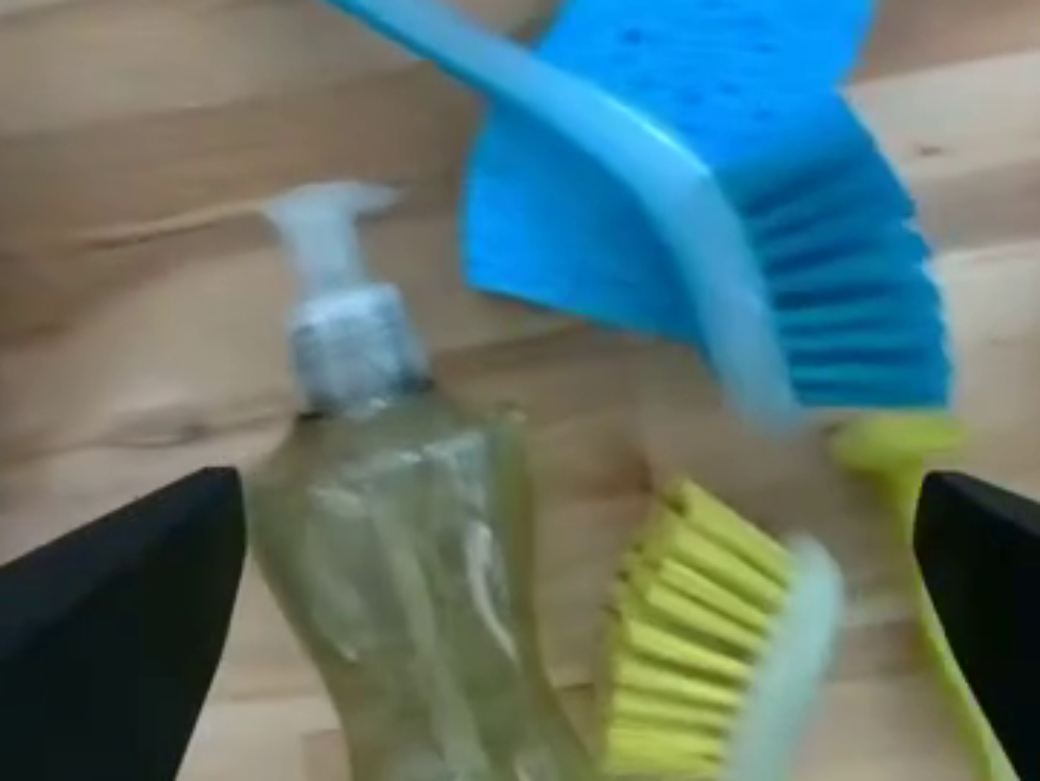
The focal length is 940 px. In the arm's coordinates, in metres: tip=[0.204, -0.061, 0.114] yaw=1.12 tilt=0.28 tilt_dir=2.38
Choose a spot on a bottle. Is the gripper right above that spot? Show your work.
Bottle: at (407, 583)
Going straight down, the gripper lands at: (513, 396)
Gap right in the picture ≈ -0.025 m
Gap up in the picture ≈ -0.030 m
Picture right, in the arm's axes = (cos(yaw), sin(yaw)) = (cos(1.12), sin(1.12)) = (0.436, 0.900)
Picture up, in the arm's axes = (-sin(yaw), cos(yaw)) = (-0.900, 0.436)
Move = gap right × picture right + gap up × picture up = -0.025 × (0.436, 0.900) + (-0.030) × (-0.900, 0.436) = (0.016, -0.036) m
New position = tip + move = (0.204, -0.061) + (0.016, -0.036) = (0.220, -0.097) m
Length of the move = √(0.016² + (-0.036)²) = 0.039 m
Lined up (within 0.02 m)? 0.039 ≥ 0.02, so no
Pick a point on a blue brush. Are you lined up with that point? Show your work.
Blue brush: at (825, 295)
Going straight down, the gripper lands at: (513, 396)
Gap right in the picture ≈ 0.059 m
Gap up in the picture ≈ 0.025 m
Picture right, in the arm's axes = (cos(yaw), sin(yaw)) = (cos(1.12), sin(1.12)) = (0.436, 0.900)
Picture up, in the arm's axes = (-sin(yaw), cos(yaw)) = (-0.900, 0.436)
Move = gap right × picture right + gap up × picture up = 0.059 × (0.436, 0.900) + 0.025 × (-0.900, 0.436) = (0.003, 0.064) m
New position = tip + move = (0.204, -0.061) + (0.003, 0.064) = (0.207, 0.003) m
Length of the move = √(0.003² + 0.064²) = 0.064 m
Lined up (within 0.02 m)? 0.064 ≥ 0.02, so no
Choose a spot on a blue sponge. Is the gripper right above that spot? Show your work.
Blue sponge: at (710, 33)
Going straight down, the gripper lands at: (513, 396)
Gap right in the picture ≈ 0.044 m
Gap up in the picture ≈ 0.084 m
Picture right, in the arm's axes = (cos(yaw), sin(yaw)) = (cos(1.12), sin(1.12)) = (0.436, 0.900)
Picture up, in the arm's axes = (-sin(yaw), cos(yaw)) = (-0.900, 0.436)
Move = gap right × picture right + gap up × picture up = 0.044 × (0.436, 0.900) + 0.084 × (-0.900, 0.436) = (-0.056, 0.076) m
New position = tip + move = (0.204, -0.061) + (-0.056, 0.076) = (0.148, 0.015) m
Length of the move = √((-0.056)² + 0.076²) = 0.094 m
Lined up (within 0.02 m)? 0.094 ≥ 0.02, so no
